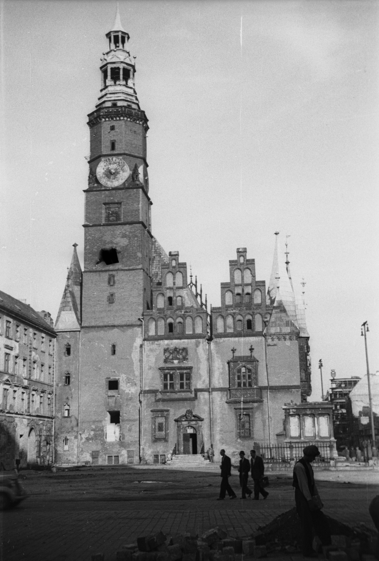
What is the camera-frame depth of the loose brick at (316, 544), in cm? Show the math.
Edges: (316, 535), (316, 553)
Physical span across the view ≈ 25.4 cm
Span in the image = 553 - 535 = 18 px
Focal length ≈ 690 px
Distance from the camera = focal length · physical span / span in the image = 690 · 25.4 / 18 = 973.7 cm
